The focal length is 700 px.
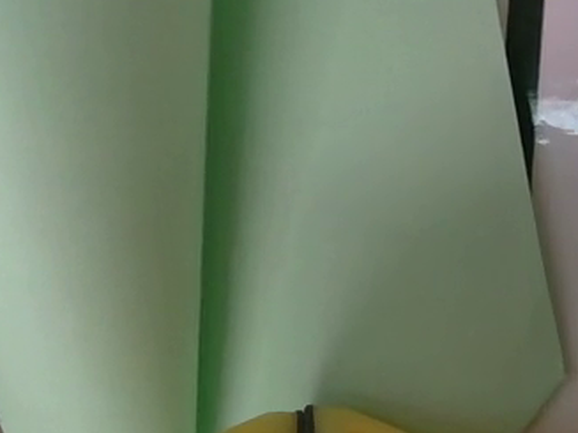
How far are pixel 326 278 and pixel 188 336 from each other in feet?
0.079

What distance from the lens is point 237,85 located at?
9.6 cm

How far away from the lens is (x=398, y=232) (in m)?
0.086

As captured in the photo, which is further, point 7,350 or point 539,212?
point 7,350

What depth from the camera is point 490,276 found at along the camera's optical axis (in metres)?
0.080

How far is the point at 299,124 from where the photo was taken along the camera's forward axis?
0.300 feet

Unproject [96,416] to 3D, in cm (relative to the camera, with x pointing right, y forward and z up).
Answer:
(-2.8, 10.3, -2.9)

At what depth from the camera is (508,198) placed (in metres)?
0.078

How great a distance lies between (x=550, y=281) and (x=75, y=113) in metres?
0.064

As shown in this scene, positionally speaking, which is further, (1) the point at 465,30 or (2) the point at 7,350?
(2) the point at 7,350

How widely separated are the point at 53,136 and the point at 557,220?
0.065 m

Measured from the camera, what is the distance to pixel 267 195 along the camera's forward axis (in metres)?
0.095

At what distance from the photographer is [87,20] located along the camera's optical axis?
91 millimetres

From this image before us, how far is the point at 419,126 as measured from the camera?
0.270 feet

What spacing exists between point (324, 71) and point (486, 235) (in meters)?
0.029

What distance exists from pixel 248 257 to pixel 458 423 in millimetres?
35

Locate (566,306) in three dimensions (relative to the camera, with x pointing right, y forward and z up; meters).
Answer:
(0.030, 0.077, -0.010)

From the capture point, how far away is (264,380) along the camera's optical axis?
3.92 inches

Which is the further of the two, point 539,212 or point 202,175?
point 202,175

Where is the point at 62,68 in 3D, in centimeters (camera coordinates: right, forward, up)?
(-3.0, 9.2, 2.0)
